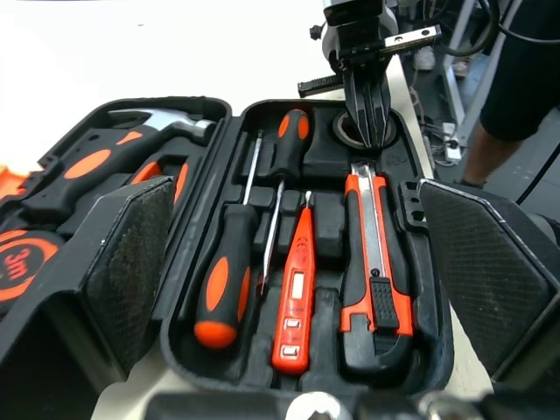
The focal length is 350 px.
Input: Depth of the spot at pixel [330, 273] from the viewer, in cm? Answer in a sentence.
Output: The spot at pixel [330, 273] appears at a camera distance of 21.9 centimeters.
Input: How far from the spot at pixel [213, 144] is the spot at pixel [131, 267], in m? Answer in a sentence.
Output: The 3D distance between the spot at pixel [131, 267] and the spot at pixel [213, 144] comes to 0.217 meters.
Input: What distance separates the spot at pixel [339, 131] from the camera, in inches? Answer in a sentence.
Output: In this image, the depth of the spot at pixel [339, 131] is roughly 11.2 inches.
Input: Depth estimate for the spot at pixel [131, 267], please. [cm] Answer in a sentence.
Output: The distance between the lens and the spot at pixel [131, 267] is 6.9 centimeters.
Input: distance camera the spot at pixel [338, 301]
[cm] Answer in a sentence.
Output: From where the picture was taken, the spot at pixel [338, 301] is about 18.9 centimeters away.
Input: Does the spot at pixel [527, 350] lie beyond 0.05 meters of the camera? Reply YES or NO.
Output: YES.
